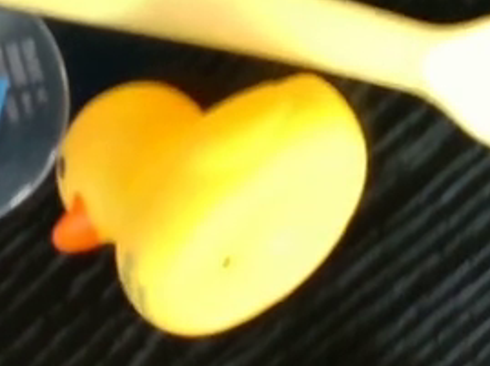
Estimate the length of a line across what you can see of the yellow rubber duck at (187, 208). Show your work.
Actual span ~ 5.2 cm
Edge pixels: (65, 214), (358, 200)
Span in pixels = sqrt((358 - 65)**2 + (214 - 200)**2) = 293 px
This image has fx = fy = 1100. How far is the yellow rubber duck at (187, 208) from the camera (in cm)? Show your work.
Depth = focal length * actual span / span in pixels = 1100 * 5.2 / 293 = 19.5 cm
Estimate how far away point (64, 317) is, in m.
0.223
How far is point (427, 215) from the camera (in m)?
0.222
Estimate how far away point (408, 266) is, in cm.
22.3
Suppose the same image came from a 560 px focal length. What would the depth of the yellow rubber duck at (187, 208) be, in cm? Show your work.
Depth = focal length * actual span / span in pixels = 560 * 5.2 / 293 = 9.9 cm
